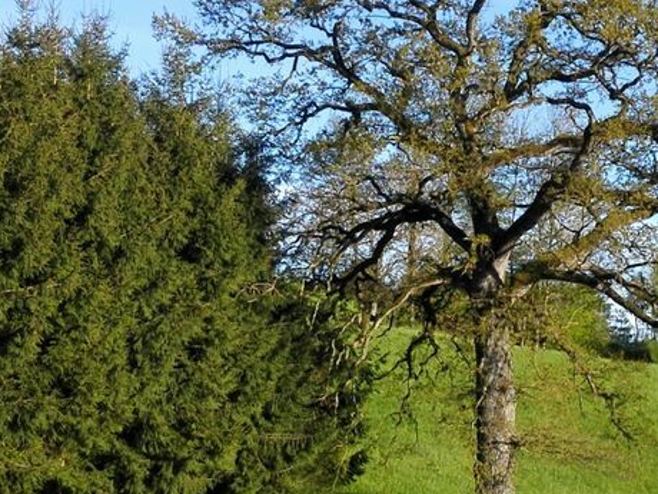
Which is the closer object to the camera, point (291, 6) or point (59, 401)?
point (59, 401)

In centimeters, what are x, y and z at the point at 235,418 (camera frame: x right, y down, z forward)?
(-155, 294, 2074)

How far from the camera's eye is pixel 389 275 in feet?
75.3

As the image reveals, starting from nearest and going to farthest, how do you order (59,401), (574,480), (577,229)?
(59,401)
(577,229)
(574,480)

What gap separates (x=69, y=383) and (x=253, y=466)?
4.69 metres

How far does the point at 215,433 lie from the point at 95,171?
4.63 m

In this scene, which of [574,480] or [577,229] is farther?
[574,480]

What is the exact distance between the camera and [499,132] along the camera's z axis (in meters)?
21.1

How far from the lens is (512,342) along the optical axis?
66.3ft

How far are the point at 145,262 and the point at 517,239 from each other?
6.50 meters

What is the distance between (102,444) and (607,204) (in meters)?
8.86

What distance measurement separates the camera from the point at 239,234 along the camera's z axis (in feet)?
70.1

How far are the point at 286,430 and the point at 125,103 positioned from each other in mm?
6346

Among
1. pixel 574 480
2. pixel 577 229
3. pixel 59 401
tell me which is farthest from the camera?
pixel 574 480

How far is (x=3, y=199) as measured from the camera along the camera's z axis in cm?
1734

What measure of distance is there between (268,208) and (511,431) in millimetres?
6207

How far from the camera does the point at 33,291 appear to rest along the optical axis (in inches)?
677

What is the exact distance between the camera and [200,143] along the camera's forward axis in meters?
21.5

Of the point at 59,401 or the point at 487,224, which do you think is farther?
the point at 487,224

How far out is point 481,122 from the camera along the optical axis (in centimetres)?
2025

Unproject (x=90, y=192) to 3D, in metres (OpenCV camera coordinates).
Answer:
(-3.48, -0.79, 18.83)

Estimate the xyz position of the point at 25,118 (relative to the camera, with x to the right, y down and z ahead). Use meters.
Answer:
(-4.30, -1.84, 18.45)

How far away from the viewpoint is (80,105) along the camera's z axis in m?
20.4
